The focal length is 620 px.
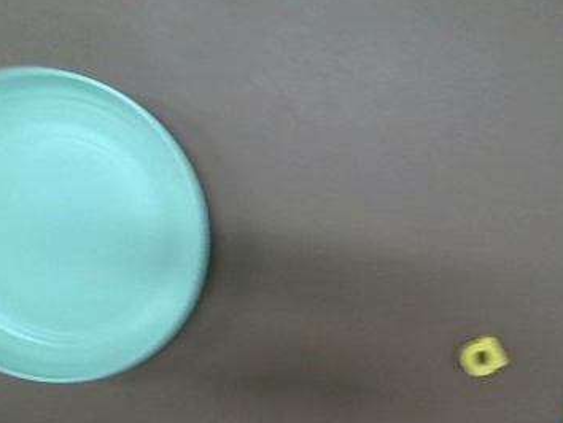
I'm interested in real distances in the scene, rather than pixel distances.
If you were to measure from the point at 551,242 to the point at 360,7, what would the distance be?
0.651 ft

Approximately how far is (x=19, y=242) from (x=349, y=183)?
22.0cm

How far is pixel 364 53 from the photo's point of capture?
0.40 metres

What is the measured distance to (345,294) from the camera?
41.5 centimetres

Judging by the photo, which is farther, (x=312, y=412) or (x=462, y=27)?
(x=312, y=412)

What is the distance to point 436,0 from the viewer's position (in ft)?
1.30

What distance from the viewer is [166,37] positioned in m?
0.40

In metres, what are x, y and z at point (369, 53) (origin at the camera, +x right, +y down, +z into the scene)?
(0.056, -0.099, 0.401)

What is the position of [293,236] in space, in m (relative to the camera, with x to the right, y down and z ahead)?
(0.008, 0.017, 0.412)

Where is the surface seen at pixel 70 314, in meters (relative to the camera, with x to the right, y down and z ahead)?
(-0.141, 0.069, 0.413)

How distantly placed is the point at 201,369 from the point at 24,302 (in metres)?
0.13

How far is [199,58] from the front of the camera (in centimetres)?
40.4

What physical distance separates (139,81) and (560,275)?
0.31 m

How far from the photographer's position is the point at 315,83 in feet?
1.32

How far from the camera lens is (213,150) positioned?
1.342 ft

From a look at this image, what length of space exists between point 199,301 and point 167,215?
0.06 m

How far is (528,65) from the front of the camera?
39.8 centimetres

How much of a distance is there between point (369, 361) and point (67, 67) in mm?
277

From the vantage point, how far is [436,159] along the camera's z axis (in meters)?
0.41
